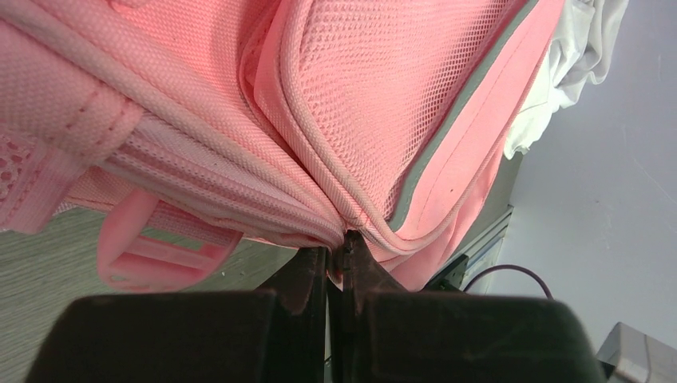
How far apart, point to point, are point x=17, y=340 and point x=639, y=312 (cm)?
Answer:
~82.3cm
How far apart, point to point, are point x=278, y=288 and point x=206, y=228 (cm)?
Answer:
~4.0cm
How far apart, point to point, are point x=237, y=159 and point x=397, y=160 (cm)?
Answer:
~6.6cm
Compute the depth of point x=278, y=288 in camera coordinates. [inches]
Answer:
~3.2in
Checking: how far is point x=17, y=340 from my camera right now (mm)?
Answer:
~150mm
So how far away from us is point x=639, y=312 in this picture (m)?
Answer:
~0.602m
